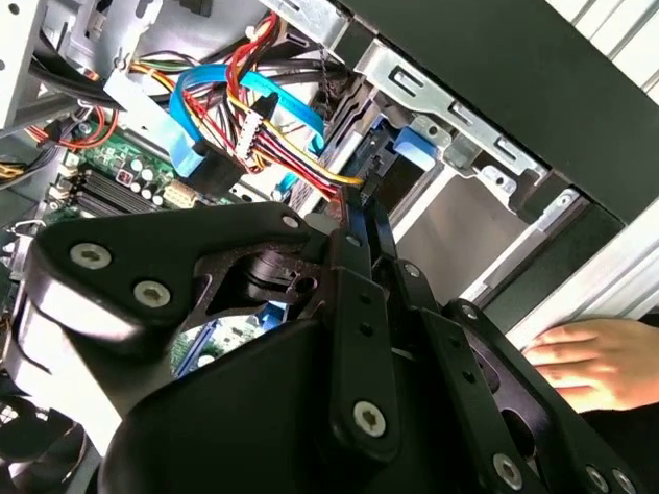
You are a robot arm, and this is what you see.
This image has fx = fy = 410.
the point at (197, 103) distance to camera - 24 centimeters.
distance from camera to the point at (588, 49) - 13 centimeters.
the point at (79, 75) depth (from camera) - 22 centimeters.
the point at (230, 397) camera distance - 7 centimeters.
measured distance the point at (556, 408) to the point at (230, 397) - 7 centimeters.
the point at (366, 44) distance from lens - 13 centimeters.
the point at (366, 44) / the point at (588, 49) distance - 7 centimeters.
